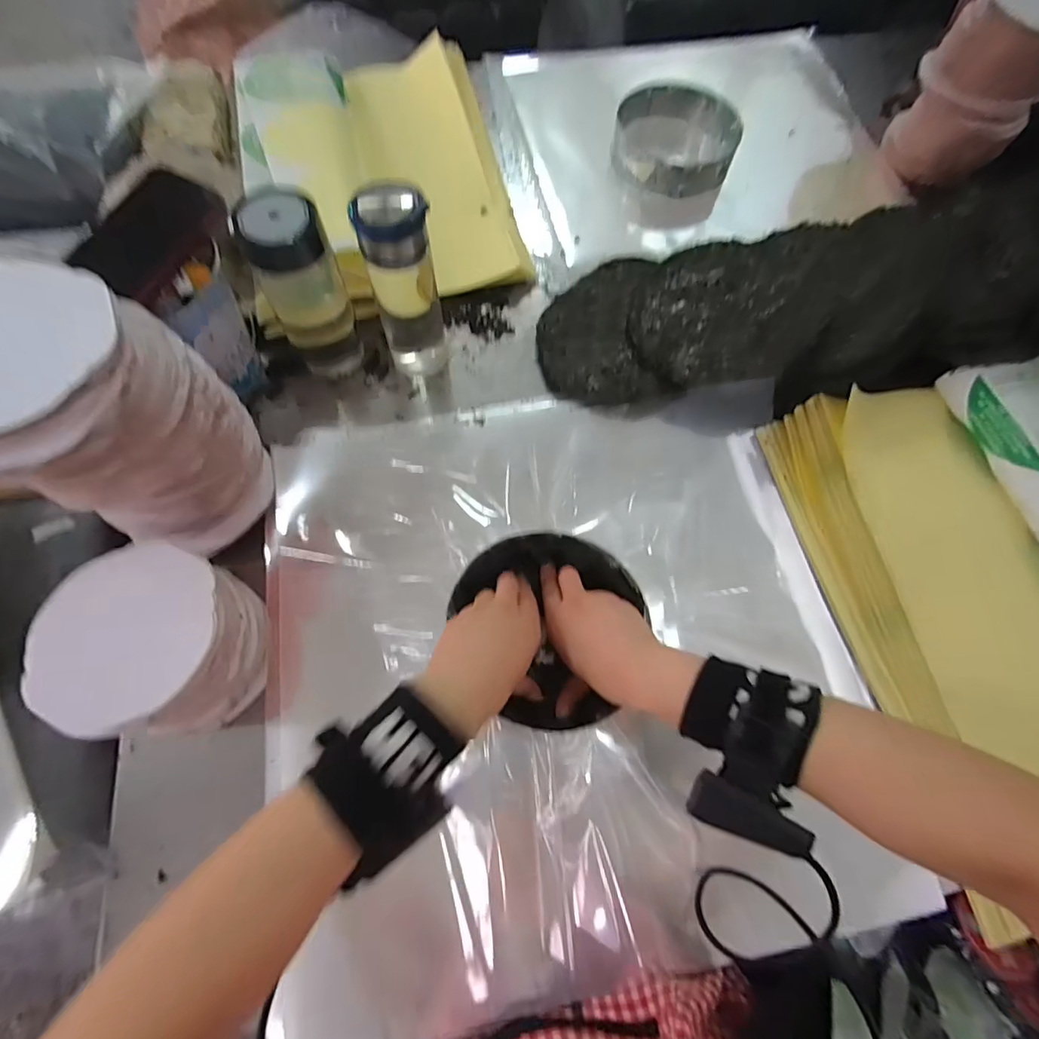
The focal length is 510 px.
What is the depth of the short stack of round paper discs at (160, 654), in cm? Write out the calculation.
Edge pixels: (25, 640), (270, 640)
Physical size ~ 20.6 cm
Size in the image = 270 - 25 = 245 px
Depth = focal length * physical size / size in the image = 510 * 20.6 / 245 = 42.9 cm
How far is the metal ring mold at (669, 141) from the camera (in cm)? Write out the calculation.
Edge pixels: (613, 138), (742, 138)
Physical size ~ 18.6 cm
Size in the image = 742 - 613 = 129 px
Depth = focal length * physical size / size in the image = 510 * 18.6 / 129 = 73.5 cm
